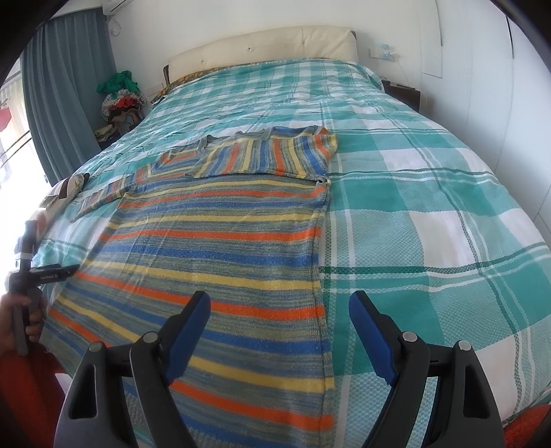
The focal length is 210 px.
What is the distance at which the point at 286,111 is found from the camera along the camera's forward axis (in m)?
0.576

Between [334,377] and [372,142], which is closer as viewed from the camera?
[334,377]

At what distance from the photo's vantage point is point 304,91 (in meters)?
0.863

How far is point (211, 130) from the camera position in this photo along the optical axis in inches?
20.98

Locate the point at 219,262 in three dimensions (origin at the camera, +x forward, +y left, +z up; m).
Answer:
(0.200, 0.057, -0.024)

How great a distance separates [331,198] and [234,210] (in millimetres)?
119

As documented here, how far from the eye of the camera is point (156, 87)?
61.51 inches

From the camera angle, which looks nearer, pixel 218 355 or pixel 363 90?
pixel 218 355

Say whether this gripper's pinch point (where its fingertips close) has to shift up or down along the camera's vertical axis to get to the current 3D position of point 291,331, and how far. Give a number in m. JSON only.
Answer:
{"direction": "down", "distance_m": 0.033}

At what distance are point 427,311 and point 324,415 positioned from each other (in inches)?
4.47

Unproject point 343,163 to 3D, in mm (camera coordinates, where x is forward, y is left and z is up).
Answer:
(309, -102, 116)

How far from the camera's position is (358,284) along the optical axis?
0.168m

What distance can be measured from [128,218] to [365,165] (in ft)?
1.302

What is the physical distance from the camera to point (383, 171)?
10.97 inches

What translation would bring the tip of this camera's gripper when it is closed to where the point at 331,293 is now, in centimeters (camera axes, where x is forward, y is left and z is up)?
(3.8, -4.2, -0.9)

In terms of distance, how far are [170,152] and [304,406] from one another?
55.5 centimetres

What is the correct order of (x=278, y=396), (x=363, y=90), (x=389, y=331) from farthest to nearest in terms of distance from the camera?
1. (x=363, y=90)
2. (x=278, y=396)
3. (x=389, y=331)

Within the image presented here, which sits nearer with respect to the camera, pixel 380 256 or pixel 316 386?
pixel 316 386

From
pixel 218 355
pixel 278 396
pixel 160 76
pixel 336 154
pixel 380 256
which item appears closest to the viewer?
pixel 278 396

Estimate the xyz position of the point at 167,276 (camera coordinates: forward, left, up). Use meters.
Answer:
(0.195, 0.114, -0.039)

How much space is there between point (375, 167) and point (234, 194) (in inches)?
8.42

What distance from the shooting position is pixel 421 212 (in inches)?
8.22

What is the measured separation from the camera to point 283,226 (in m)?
0.220

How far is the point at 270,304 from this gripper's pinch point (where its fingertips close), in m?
0.040

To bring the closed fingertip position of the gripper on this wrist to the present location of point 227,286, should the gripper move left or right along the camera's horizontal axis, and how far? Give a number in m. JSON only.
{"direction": "left", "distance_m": 0.046}

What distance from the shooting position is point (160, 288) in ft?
0.608

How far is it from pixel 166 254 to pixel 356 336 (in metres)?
0.207
